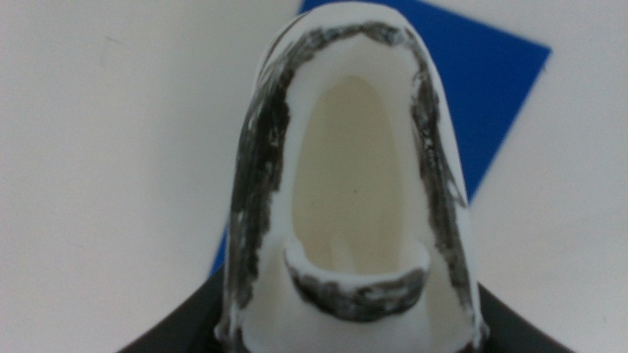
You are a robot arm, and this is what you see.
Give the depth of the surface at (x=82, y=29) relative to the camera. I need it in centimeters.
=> Depth: 21.5 cm.
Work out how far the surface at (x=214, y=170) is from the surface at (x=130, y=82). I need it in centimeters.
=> It comes to 5.9 cm.
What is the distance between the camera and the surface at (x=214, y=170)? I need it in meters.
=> Approximately 0.217 m.
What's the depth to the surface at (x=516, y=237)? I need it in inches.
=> Looks like 8.0 in.
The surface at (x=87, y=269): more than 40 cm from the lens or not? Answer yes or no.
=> no
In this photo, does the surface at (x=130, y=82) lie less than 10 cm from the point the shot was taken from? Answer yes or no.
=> no
